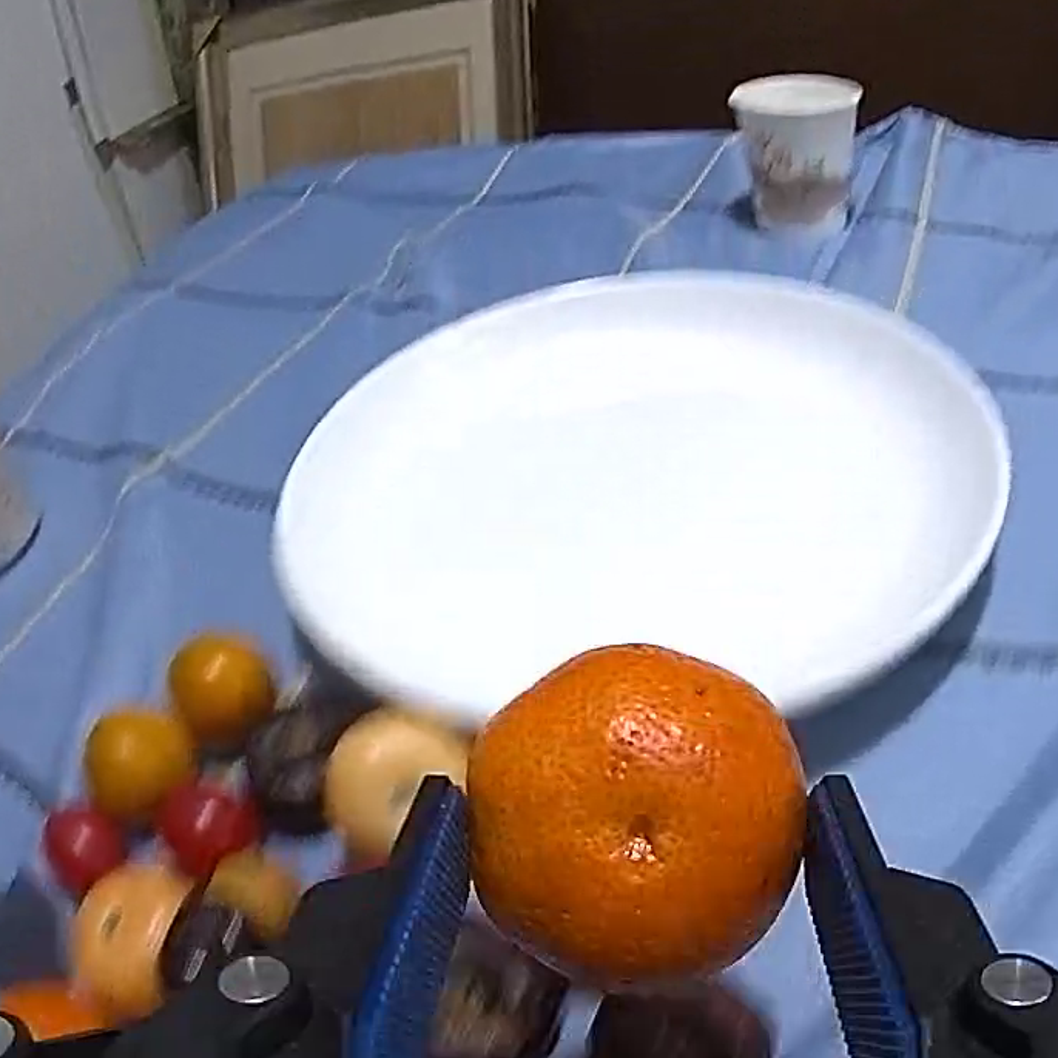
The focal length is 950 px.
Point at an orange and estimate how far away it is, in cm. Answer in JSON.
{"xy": [634, 813], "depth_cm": 11.0}
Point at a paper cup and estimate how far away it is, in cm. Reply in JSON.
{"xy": [795, 150], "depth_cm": 48.2}
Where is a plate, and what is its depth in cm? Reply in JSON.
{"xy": [642, 481], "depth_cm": 35.8}
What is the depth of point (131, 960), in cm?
20.7
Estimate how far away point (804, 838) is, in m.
0.12
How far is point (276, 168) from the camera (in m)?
1.44
